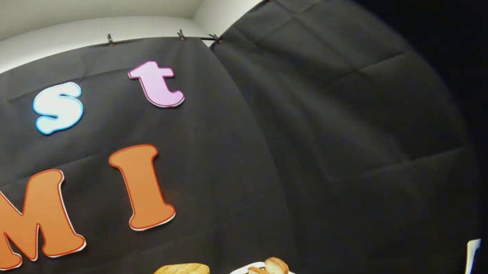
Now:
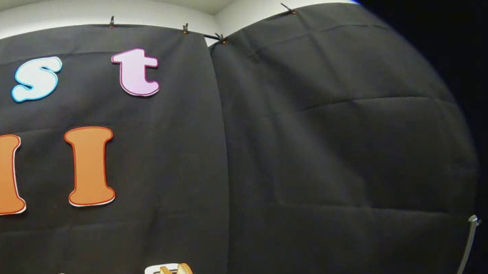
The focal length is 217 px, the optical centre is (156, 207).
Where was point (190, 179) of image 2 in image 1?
[241, 178]
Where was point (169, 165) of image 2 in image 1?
[219, 169]
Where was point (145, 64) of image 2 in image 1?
[162, 75]
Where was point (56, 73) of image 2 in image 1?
[77, 98]
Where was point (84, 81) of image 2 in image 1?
[108, 101]
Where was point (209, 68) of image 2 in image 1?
[220, 68]
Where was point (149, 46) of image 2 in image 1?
[158, 57]
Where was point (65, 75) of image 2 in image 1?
[88, 98]
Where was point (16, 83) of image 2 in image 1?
[38, 115]
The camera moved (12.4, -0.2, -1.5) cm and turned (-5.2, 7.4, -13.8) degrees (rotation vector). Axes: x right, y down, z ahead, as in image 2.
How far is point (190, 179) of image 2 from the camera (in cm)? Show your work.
Match in image 1: (241, 178)
Lens distortion: too large to triangulate
Estimated depth ≈ 81.4 cm
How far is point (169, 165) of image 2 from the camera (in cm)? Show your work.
Match in image 1: (219, 169)
Lens distortion: too large to triangulate
Estimated depth ≈ 78.3 cm
